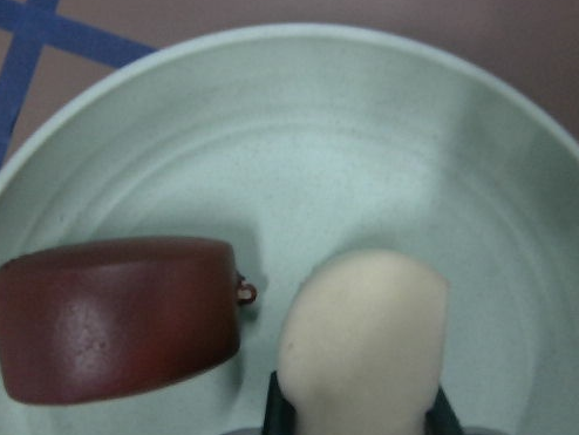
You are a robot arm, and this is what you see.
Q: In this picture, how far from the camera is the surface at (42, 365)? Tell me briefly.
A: Approximately 12.9 cm.
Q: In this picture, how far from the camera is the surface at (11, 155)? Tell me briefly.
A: Approximately 17.1 cm.
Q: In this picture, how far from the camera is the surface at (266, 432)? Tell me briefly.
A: Approximately 12.5 cm.
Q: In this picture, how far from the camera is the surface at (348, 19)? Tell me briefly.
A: Approximately 16.5 cm.
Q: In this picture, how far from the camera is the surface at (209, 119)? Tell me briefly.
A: Approximately 15.8 cm.
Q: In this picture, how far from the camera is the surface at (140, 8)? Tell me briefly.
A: Approximately 16.8 cm.
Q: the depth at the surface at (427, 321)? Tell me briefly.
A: Maybe 13.4 cm.
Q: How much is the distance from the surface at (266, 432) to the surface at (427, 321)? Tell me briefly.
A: Estimated: 4.6 cm.
